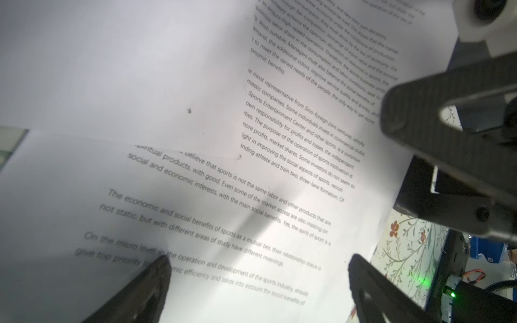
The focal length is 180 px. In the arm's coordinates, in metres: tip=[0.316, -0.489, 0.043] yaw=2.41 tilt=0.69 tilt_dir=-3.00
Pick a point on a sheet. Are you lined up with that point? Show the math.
Sheet: at (259, 224)
Where the gripper would land if lowered straight down: (237, 247)
Gap right in the image ≈ 0.015 m
Gap up in the image ≈ 0.011 m
Image right, in the arm's axes = (cos(yaw), sin(yaw)) = (cos(2.41), sin(2.41)) = (-0.744, 0.668)
Image up, in the arm's axes = (-sin(yaw), cos(yaw)) = (-0.668, -0.744)
Move = gap right × image right + gap up × image up = 0.015 × (-0.744, 0.668) + 0.011 × (-0.668, -0.744) = (-0.019, 0.002) m
New position = tip + move = (0.316, -0.489) + (-0.019, 0.002) = (0.297, -0.487) m
Distance to move = √((-0.019)² + 0.002²) = 0.019 m
Lined up (within 0.02 m)? 0.019 < 0.02, so yes
